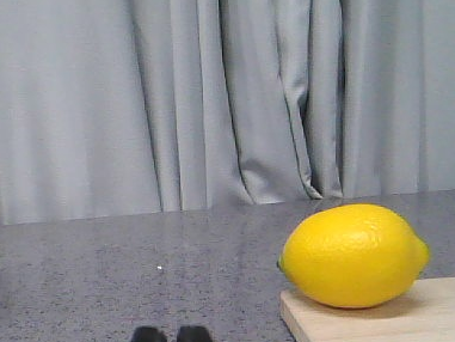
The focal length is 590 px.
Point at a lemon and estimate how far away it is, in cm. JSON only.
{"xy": [352, 255], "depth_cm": 35.6}
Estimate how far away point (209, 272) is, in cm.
52.1
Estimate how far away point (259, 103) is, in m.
0.701
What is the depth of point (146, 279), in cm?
51.1
